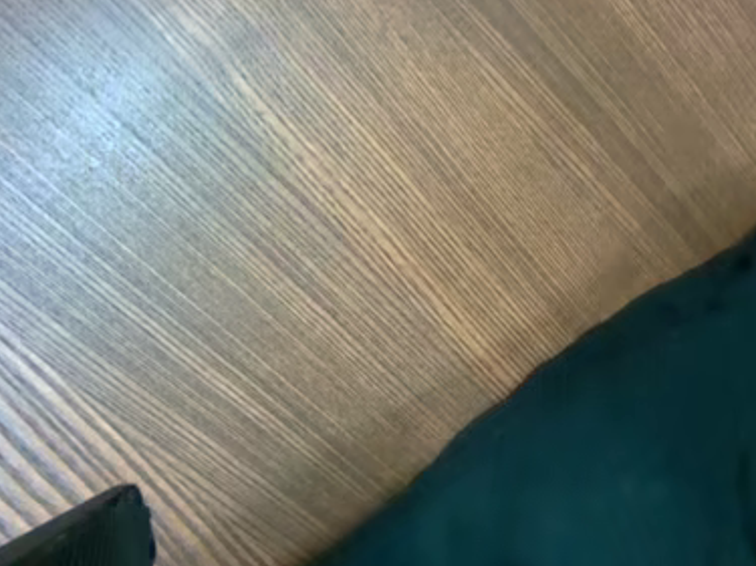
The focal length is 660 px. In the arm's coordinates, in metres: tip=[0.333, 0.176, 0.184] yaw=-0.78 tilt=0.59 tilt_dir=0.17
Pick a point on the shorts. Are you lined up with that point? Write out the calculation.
Shorts: pixel (694, 468)
Going straight down, the gripper lands at: (302, 371)
Gap right in the image ≈ 0.203 m
Gap up in the image ≈ -0.059 m
Image right, in the arm's axes = (cos(yaw), sin(yaw)) = (cos(-0.78), sin(-0.78)) = (0.711, -0.703)
Image up, in the arm's axes = (-sin(yaw), cos(yaw)) = (0.703, 0.711)
Move = gap right × image right + gap up × image up = 0.203 × (0.711, -0.703) + (-0.059) × (0.703, 0.711) = (0.103, -0.185) m
Goal = tip + move = (0.333, 0.176) + (0.103, -0.185) = (0.436, -0.009) m
Length of the move = √(0.103² + (-0.185)²) = 0.212 m
Lined up (within 0.02 m)? 0.212 ≥ 0.02, so no
